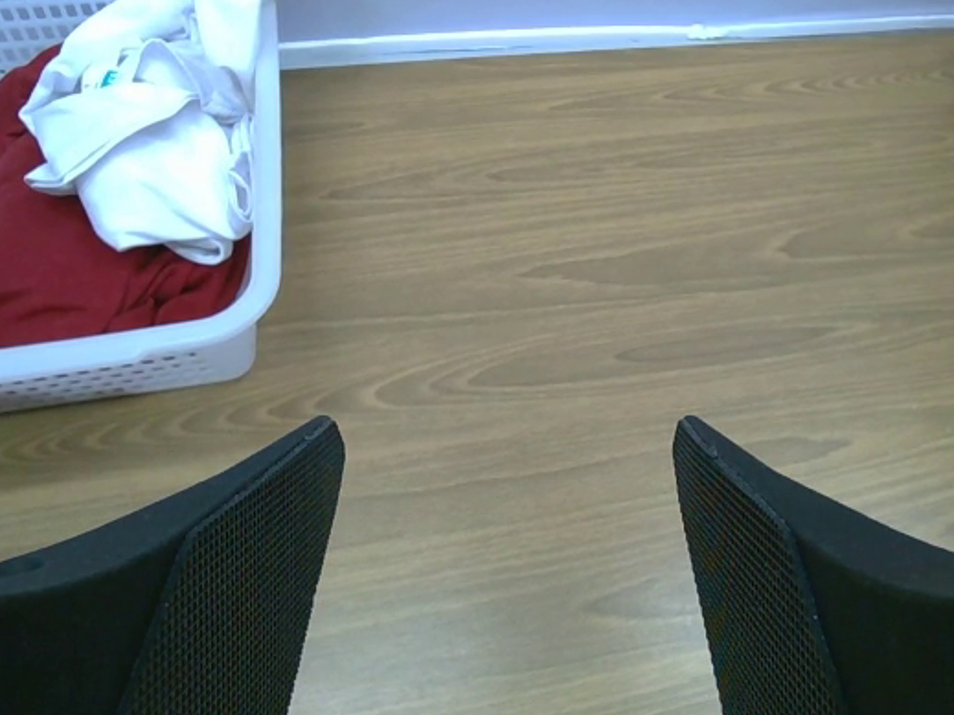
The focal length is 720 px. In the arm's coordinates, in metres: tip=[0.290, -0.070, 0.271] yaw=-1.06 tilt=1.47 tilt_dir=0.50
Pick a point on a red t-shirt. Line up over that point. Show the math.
Red t-shirt: at (34, 271)
Spot straight below the gripper: (487, 664)
Error right in the image ≈ -0.270 m
Error up in the image ≈ 0.199 m
Image right, in the arm's axes = (cos(yaw), sin(yaw)) = (cos(-1.06), sin(-1.06)) = (0.489, -0.872)
Image up, in the arm's axes = (-sin(yaw), cos(yaw)) = (0.872, 0.489)
Move = error right × image right + error up × image up = -0.270 × (0.489, -0.872) + 0.199 × (0.872, 0.489) = (0.041, 0.333) m
New position = tip + move = (0.290, -0.070) + (0.041, 0.333) = (0.331, 0.263) m
Distance to move = √(0.041² + 0.333²) = 0.336 m
Lined up before moving (within 0.02 m)? 0.336 ≥ 0.02, so no
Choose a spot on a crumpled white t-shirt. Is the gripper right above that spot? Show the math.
Crumpled white t-shirt: at (146, 149)
Spot straight below the gripper: (487, 664)
Error right in the image ≈ -0.210 m
Error up in the image ≈ 0.261 m
Image right, in the arm's axes = (cos(yaw), sin(yaw)) = (cos(-1.06), sin(-1.06)) = (0.489, -0.872)
Image up, in the arm's axes = (-sin(yaw), cos(yaw)) = (0.872, 0.489)
Move = error right × image right + error up × image up = -0.210 × (0.489, -0.872) + 0.261 × (0.872, 0.489) = (0.125, 0.311) m
New position = tip + move = (0.290, -0.070) + (0.125, 0.311) = (0.415, 0.241) m
Distance to move = √(0.125² + 0.311²) = 0.335 m
Lined up (within 0.02 m)? 0.335 ≥ 0.02, so no
